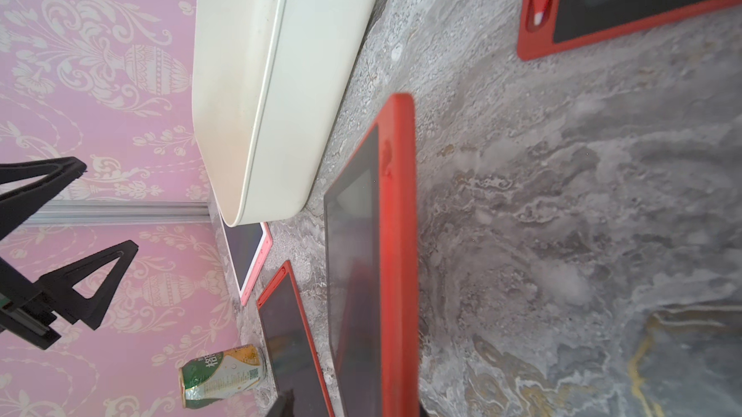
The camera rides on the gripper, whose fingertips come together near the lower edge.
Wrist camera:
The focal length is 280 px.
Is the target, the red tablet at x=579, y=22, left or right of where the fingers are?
right

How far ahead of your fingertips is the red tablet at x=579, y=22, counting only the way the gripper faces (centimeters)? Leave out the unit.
8.4

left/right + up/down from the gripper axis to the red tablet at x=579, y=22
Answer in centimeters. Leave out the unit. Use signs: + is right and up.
[9.8, 11.4]

